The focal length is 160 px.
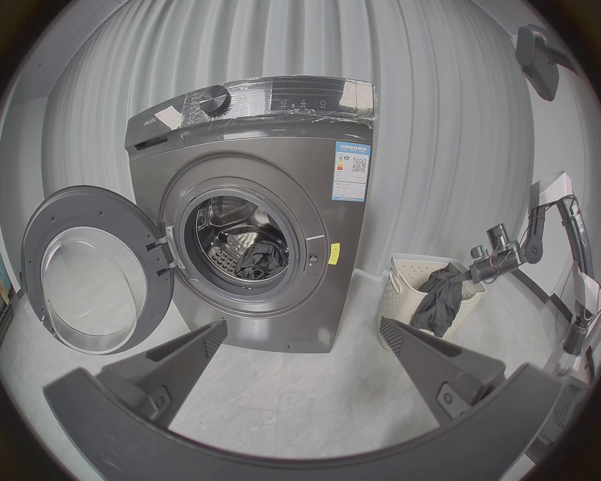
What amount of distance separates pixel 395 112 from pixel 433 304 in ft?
2.96

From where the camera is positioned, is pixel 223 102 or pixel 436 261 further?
pixel 436 261

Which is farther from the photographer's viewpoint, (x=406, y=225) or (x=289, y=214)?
(x=406, y=225)

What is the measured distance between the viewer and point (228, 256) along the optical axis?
2.325 ft

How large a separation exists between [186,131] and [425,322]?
834 millimetres

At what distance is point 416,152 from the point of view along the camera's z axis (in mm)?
703

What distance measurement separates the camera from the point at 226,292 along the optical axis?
44.9cm

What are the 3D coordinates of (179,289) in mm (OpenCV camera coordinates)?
(-394, 164, 447)

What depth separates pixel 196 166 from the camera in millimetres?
295

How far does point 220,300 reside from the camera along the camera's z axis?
0.46 metres

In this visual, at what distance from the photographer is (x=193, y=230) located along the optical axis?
422 mm

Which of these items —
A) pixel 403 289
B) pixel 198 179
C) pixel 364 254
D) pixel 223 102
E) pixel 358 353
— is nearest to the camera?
pixel 223 102

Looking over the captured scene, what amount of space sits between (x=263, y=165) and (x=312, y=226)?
0.16m

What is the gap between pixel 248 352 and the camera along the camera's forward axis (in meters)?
0.57

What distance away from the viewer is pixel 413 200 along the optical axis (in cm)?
83.0

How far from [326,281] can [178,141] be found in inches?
18.40

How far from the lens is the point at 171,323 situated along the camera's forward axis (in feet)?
2.04

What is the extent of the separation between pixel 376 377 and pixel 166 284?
78.6cm

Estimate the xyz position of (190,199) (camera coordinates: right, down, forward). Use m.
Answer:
(-0.250, -0.093, 0.325)

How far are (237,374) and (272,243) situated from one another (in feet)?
1.71

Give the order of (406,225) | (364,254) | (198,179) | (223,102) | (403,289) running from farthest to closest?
1. (364,254)
2. (406,225)
3. (403,289)
4. (198,179)
5. (223,102)

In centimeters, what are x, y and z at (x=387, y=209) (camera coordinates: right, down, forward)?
(51.3, -17.4, 87.3)
